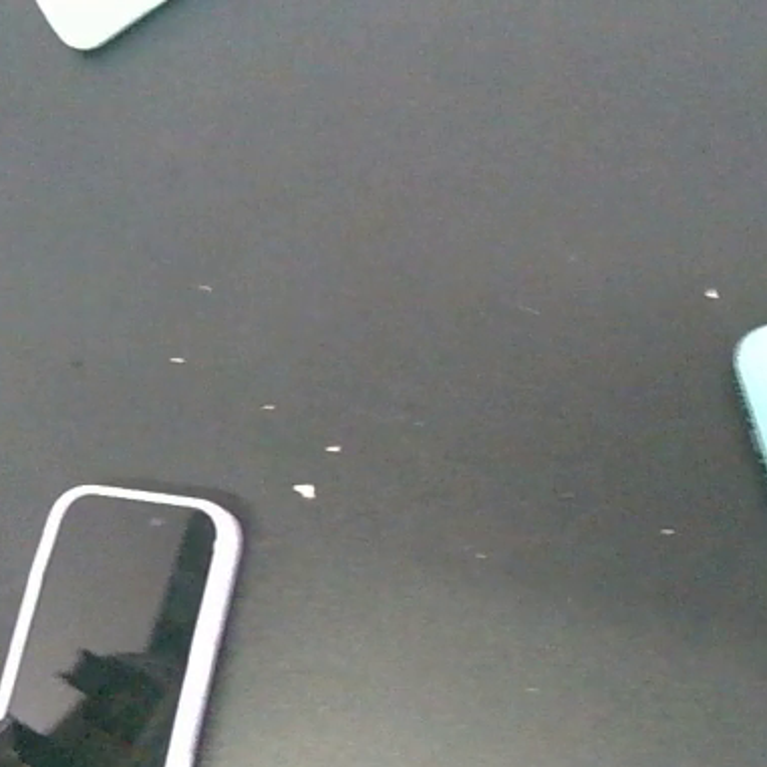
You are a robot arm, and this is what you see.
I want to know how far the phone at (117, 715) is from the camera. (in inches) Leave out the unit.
10.5
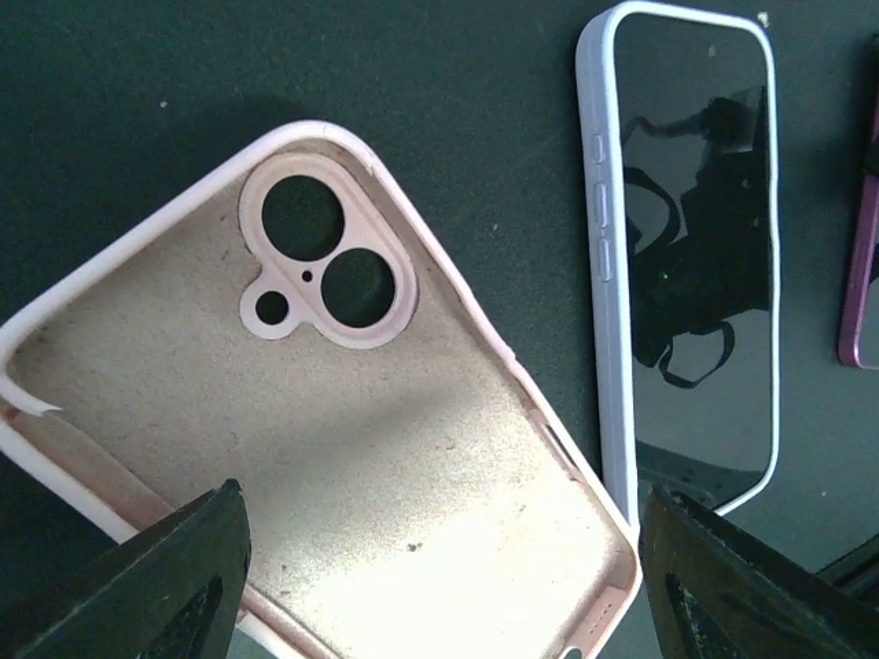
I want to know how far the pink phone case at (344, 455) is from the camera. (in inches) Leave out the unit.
4.5
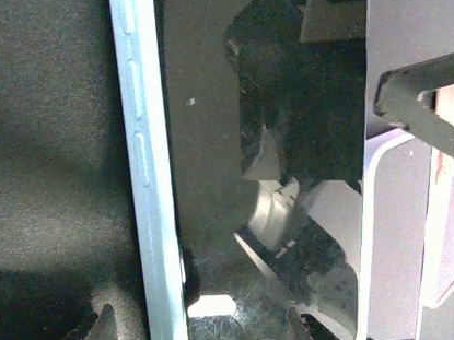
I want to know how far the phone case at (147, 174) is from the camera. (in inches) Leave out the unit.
3.6
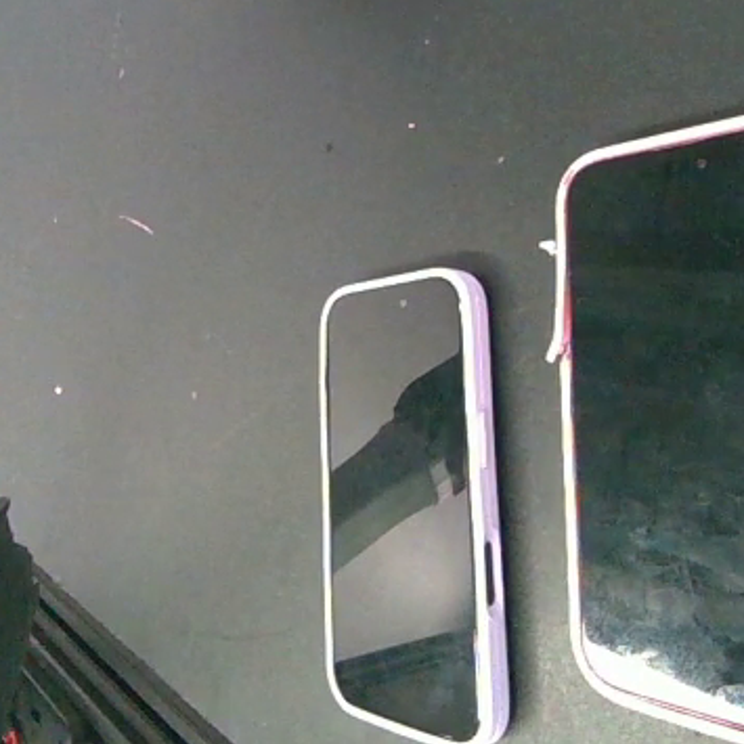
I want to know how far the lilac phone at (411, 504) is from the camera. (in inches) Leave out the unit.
10.9
